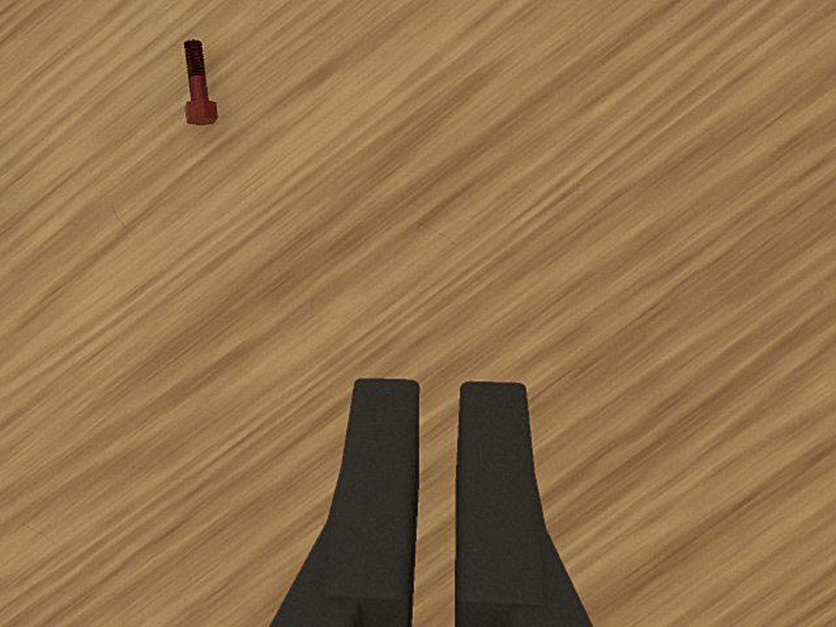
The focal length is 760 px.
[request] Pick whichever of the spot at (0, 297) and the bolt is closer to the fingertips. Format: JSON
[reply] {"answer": "bolt"}
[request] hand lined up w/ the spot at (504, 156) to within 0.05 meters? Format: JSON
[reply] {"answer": true}
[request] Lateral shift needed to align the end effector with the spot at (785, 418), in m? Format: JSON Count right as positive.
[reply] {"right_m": 0.108}
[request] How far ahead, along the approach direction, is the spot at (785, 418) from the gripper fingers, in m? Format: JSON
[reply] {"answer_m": 0.086}
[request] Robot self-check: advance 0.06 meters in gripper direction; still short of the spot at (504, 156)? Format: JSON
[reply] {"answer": true}
